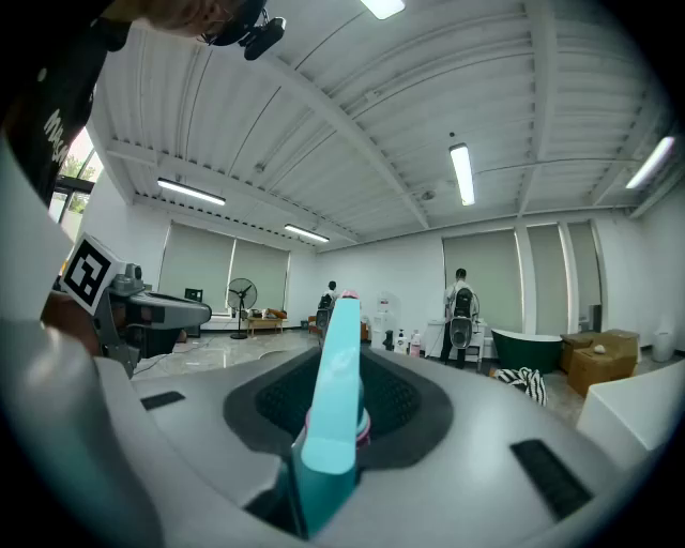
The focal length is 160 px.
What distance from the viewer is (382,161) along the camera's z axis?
1.648 metres

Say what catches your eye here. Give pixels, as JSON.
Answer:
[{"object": "teal spray bottle", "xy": [330, 412]}]

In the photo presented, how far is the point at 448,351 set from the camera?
7.351 ft

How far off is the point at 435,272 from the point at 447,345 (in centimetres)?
154.4

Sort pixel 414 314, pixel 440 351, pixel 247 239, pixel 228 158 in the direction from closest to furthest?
pixel 228 158 < pixel 440 351 < pixel 414 314 < pixel 247 239

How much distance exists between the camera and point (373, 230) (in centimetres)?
401.9

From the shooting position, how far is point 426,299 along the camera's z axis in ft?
10.543

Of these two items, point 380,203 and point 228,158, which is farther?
point 380,203

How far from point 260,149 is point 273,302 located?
397.2 centimetres

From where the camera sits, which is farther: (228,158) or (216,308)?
(216,308)

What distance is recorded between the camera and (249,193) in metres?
2.301

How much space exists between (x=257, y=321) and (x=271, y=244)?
2241 mm

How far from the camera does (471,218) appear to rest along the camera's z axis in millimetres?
2568

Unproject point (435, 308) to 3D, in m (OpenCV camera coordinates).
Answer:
(1.920, 0.776, 3.071)

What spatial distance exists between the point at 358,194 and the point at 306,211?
1.128m

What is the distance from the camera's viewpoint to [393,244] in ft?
12.822

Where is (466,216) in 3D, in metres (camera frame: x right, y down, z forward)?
(2.418, -1.084, 2.643)

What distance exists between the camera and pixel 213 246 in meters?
3.532
